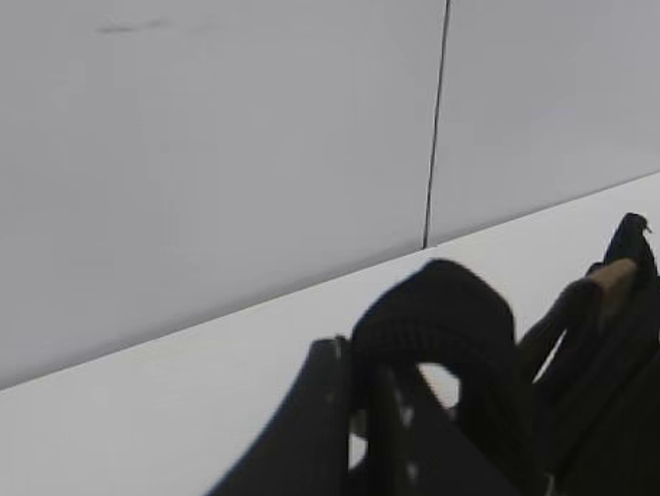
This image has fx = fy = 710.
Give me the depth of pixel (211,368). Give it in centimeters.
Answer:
The depth is 51.6 centimeters.
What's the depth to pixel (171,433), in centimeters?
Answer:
Approximately 46.6 centimeters.
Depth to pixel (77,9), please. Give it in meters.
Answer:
Looks like 0.406 meters.
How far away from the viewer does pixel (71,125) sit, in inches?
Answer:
The camera is 17.2 inches from pixel (71,125).
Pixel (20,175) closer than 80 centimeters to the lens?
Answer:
Yes
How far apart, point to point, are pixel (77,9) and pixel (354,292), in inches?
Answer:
roughly 11.9 inches
